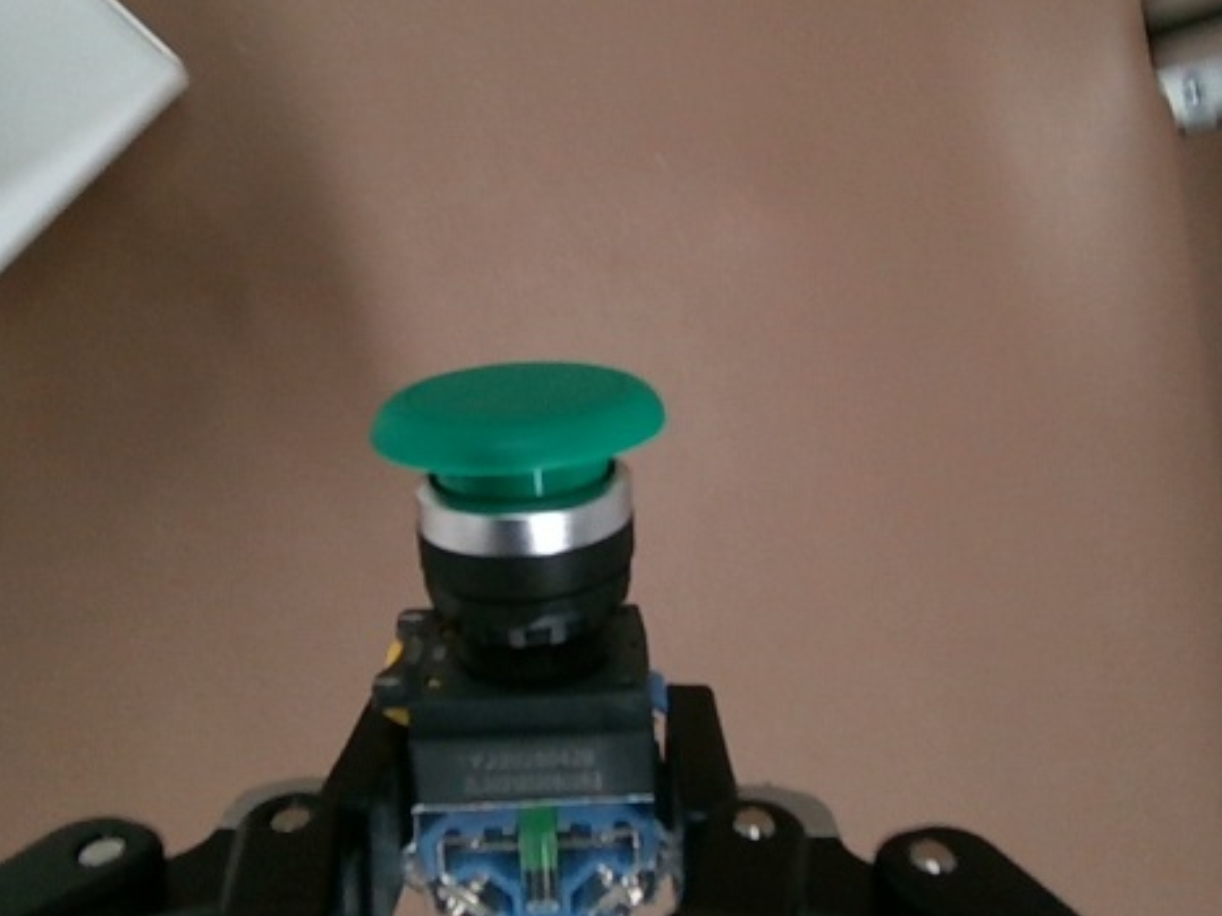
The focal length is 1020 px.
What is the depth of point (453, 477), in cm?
13.1
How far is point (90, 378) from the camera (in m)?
0.380
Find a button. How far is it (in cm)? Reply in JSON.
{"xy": [516, 420], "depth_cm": 13.0}
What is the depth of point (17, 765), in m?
0.389
